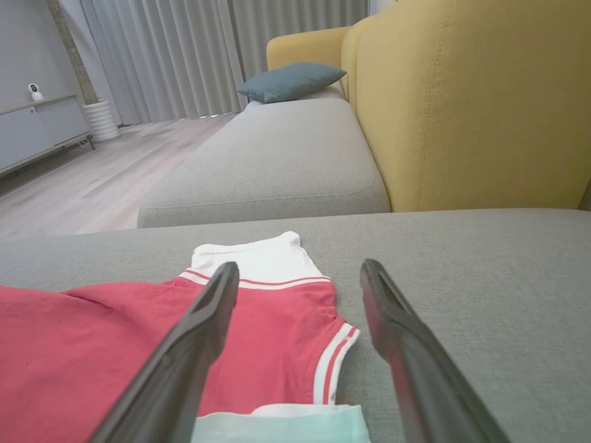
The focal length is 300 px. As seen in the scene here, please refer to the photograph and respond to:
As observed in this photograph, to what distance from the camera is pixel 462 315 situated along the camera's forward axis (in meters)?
0.25

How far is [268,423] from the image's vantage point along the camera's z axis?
16.0 cm

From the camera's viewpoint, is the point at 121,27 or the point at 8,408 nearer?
the point at 8,408

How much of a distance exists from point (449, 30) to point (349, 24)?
336.5 centimetres

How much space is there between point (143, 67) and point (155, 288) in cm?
411.0

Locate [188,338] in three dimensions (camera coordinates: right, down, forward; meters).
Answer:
(-0.027, 0.029, 0.073)

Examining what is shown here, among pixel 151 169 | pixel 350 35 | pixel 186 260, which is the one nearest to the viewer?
pixel 186 260

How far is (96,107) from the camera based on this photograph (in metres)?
3.04

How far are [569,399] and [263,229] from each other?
35.3cm

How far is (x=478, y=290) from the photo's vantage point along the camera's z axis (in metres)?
0.27

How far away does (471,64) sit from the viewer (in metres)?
0.43

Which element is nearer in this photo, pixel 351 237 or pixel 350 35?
pixel 351 237

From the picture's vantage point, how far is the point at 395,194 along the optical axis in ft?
2.03

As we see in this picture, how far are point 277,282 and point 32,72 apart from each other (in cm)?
357.2

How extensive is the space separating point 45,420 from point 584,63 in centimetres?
70.7

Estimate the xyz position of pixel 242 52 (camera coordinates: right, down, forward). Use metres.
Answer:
(-0.583, -1.860, 3.470)

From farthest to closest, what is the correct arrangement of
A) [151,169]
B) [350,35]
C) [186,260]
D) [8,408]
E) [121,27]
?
[121,27] > [151,169] > [350,35] > [186,260] > [8,408]

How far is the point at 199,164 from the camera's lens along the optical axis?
78.1 cm

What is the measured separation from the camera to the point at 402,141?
557 millimetres

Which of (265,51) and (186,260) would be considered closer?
(186,260)

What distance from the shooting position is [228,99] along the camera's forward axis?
145.00 inches

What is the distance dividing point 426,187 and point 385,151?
187 mm

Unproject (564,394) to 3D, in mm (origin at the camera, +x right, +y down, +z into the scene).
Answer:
(179, 114, 184)
